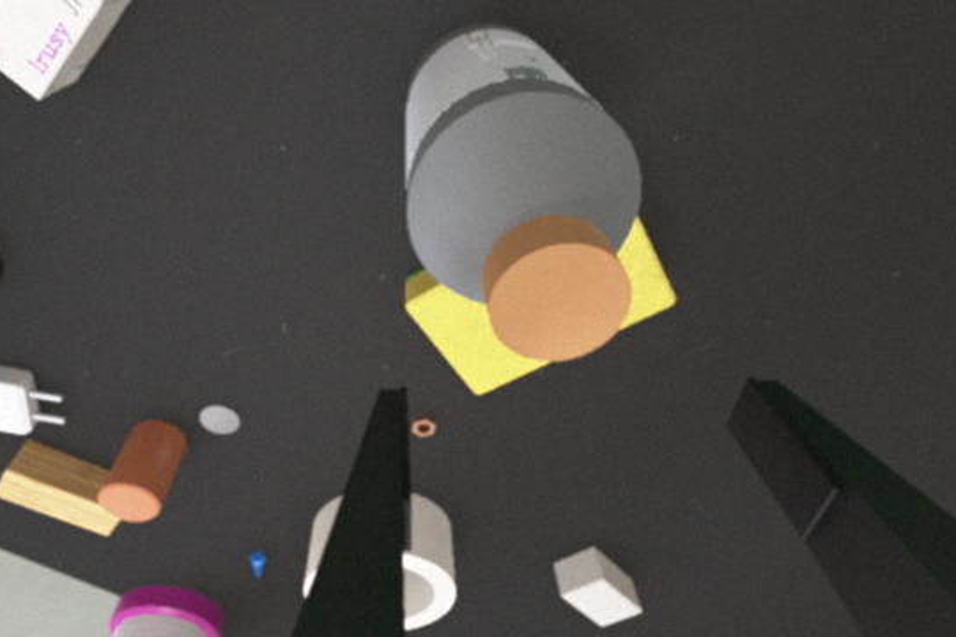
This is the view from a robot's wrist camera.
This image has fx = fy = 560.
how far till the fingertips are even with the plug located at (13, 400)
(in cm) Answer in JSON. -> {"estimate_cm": 14.9}
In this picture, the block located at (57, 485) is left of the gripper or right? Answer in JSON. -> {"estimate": "left"}
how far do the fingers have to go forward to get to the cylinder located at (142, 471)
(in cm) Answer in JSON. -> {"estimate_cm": 12.4}
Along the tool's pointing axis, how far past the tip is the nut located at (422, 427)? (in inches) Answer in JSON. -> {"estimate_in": 6.2}
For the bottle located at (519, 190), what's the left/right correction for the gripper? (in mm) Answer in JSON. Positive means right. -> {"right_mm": -11}
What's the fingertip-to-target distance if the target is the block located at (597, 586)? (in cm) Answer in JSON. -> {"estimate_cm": 35.3}
